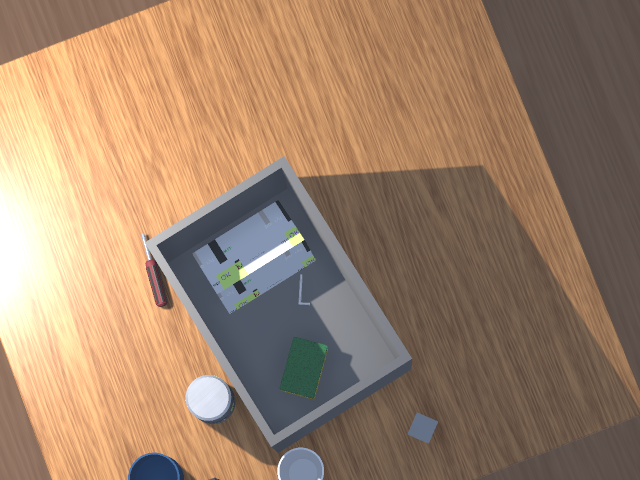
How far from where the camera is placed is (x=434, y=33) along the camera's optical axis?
4.08 m

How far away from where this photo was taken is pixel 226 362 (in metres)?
3.79

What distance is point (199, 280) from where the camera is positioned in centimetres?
403.0

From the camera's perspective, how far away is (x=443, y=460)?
3981mm

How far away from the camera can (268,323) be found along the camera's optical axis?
4016 millimetres

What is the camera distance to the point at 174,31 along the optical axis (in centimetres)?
408.9

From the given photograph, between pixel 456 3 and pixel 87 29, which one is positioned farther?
pixel 87 29

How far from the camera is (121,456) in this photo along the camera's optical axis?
3998 millimetres

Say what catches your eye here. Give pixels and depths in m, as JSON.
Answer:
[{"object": "cube", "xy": [422, 428], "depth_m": 3.951}, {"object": "box", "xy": [254, 256], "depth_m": 3.939}]

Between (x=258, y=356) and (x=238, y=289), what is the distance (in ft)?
0.45

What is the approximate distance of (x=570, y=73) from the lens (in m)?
4.88

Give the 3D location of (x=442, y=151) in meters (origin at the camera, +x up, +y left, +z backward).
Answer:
(0.148, -0.205, -4.048)

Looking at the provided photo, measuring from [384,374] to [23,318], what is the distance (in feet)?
2.14

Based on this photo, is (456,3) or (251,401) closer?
(251,401)

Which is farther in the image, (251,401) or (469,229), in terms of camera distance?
(469,229)

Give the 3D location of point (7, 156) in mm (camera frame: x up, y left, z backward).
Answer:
(141, 526, -4071)

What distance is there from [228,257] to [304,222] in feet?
0.53

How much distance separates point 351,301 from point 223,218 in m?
0.26
